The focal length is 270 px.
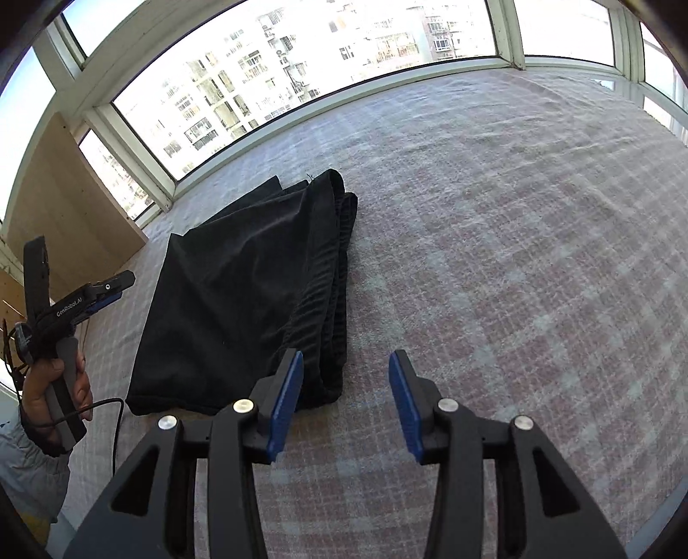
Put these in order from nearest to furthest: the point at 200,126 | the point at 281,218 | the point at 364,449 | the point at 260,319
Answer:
the point at 364,449, the point at 260,319, the point at 281,218, the point at 200,126

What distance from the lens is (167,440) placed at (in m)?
0.055

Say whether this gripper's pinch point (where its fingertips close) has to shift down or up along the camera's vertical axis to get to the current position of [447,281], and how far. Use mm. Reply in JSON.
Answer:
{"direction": "up", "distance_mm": 41}

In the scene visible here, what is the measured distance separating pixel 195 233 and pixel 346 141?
0.236 m

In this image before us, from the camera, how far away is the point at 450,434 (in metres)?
0.064

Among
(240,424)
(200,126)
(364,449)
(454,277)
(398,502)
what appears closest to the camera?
(240,424)

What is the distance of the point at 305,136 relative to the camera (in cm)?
39.1

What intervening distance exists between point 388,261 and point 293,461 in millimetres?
154

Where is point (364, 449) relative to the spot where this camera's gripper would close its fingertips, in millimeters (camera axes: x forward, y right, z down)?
(0, 9, 54)

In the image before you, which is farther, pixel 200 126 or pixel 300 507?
pixel 200 126

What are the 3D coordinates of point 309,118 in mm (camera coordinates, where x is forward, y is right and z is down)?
(443, -73, -333)

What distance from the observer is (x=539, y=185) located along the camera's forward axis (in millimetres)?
180

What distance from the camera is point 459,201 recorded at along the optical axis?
20.1 centimetres

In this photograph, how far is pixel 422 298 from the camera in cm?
16.8

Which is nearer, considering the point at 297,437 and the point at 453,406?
the point at 453,406

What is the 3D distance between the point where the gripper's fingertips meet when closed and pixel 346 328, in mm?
47

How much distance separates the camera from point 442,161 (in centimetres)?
23.7

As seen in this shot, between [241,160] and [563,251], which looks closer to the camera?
[563,251]

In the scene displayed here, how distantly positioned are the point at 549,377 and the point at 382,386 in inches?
3.96

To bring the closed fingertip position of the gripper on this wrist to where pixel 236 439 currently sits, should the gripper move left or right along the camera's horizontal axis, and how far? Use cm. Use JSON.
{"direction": "left", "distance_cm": 3.2}

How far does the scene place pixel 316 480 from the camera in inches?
5.04

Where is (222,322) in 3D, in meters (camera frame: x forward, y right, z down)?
(0.209, -0.106, 0.030)

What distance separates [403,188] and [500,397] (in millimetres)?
193

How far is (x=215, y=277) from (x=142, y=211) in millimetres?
516

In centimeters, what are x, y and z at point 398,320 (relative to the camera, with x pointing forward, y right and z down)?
(16.6, 3.3, 2.1)

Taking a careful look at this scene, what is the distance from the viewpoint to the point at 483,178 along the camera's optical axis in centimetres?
20.6

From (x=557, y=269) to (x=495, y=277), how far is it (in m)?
0.050
